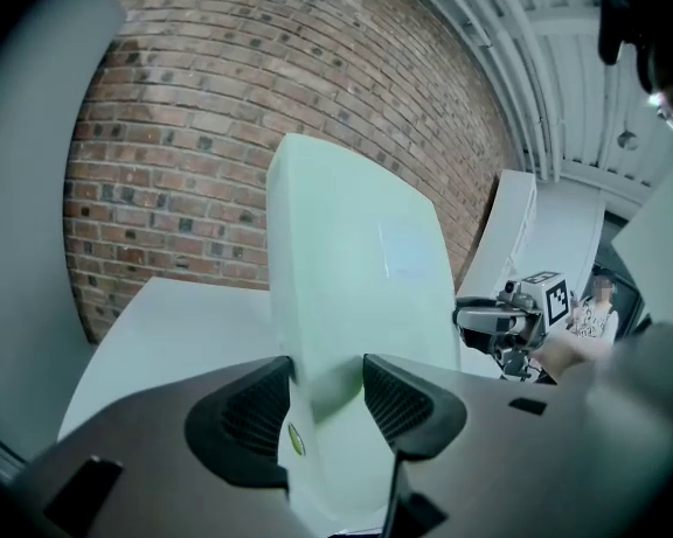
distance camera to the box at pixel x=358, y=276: 5.1 in.
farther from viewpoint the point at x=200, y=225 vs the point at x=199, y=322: The point at x=200, y=225.
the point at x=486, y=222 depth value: 49.3 in.
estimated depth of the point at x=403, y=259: 6.1 in.
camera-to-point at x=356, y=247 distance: 5.2 in.
